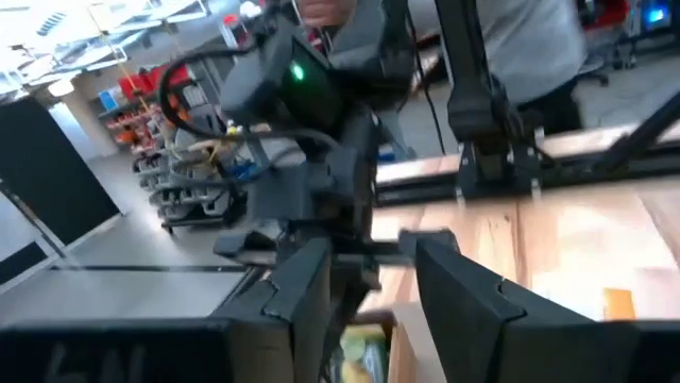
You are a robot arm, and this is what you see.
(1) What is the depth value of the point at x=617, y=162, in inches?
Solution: Approximately 18.1 inches.
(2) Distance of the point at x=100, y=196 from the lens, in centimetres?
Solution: Approximately 398.4 centimetres.
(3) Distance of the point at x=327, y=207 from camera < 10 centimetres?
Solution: No.
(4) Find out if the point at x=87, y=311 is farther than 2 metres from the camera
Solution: Yes.
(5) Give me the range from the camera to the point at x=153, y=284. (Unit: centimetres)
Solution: Approximately 257.0 centimetres.
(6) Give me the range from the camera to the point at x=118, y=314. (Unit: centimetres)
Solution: Approximately 236.4 centimetres.
